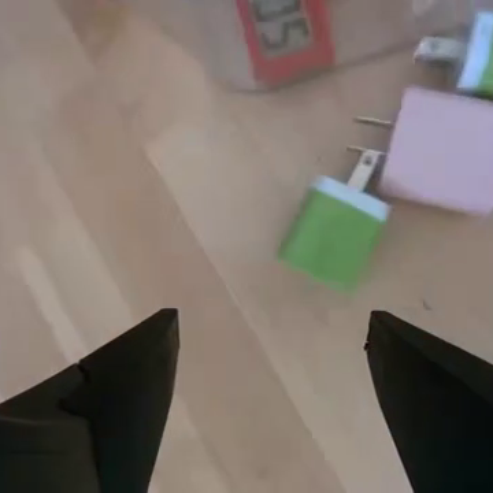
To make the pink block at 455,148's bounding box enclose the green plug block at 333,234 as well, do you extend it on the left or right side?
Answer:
Left.
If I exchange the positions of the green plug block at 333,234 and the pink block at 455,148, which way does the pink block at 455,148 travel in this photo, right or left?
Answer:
Left.
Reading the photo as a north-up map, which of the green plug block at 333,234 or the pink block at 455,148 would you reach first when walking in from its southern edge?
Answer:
The green plug block.
